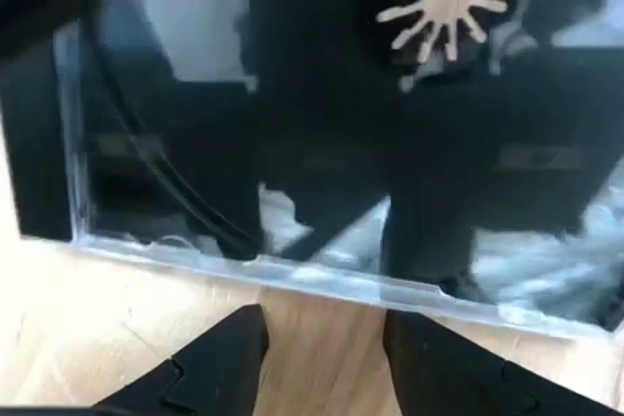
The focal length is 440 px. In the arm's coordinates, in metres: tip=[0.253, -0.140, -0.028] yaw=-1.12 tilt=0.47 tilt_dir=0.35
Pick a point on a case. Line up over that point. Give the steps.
Case: at (453, 169)
Going straight down, the gripper lands at: (326, 326)
Error right in the image ≈ 0.022 m
Error up in the image ≈ 0.032 m
Image right, in the arm's axes = (cos(yaw), sin(yaw)) = (cos(-1.12), sin(-1.12)) = (0.436, -0.900)
Image up, in the arm's axes = (-sin(yaw), cos(yaw)) = (0.900, 0.436)
Move = error right · image right + error up · image up = 0.022 · (0.436, -0.900) + 0.032 · (0.900, 0.436) = (0.038, -0.006) m
New position = tip + move = (0.253, -0.140) + (0.038, -0.006) = (0.291, -0.146) m
Distance to move = √(0.038² + (-0.006)²) = 0.038 m
Lined up already (within 0.02 m)? 0.038 ≥ 0.02, so no
